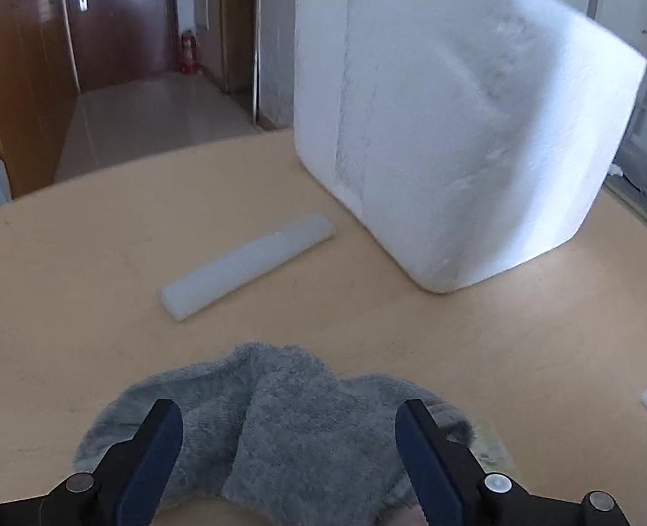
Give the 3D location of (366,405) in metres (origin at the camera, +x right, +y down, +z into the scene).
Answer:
(0.016, 0.051, 0.134)

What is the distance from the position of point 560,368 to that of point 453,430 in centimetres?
9.5

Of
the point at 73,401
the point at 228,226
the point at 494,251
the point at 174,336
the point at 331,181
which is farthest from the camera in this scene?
the point at 331,181

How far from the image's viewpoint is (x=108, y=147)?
198.4 cm

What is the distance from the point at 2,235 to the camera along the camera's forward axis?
21.9 cm

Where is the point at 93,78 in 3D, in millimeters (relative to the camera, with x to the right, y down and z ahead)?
(-2077, -1801, 2850)

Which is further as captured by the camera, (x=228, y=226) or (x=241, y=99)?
(x=241, y=99)

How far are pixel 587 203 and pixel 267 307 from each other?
0.237 m

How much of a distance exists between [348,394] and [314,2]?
22.2 centimetres

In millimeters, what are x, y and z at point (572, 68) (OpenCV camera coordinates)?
(110, -88, 128)

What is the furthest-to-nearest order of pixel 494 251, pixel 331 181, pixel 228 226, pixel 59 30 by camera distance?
pixel 59 30
pixel 331 181
pixel 228 226
pixel 494 251

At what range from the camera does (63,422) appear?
129mm

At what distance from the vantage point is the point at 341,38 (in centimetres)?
19.5

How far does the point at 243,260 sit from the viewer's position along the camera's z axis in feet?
0.676

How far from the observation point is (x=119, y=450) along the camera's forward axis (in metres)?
0.075

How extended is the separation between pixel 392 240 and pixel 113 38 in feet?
12.384

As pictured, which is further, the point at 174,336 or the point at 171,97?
the point at 171,97

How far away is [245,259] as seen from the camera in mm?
207

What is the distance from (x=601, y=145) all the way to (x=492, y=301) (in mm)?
126

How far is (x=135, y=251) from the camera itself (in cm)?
21.3

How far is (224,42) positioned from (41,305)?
2.776m

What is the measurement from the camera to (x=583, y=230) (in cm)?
28.4

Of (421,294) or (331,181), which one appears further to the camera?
(331,181)
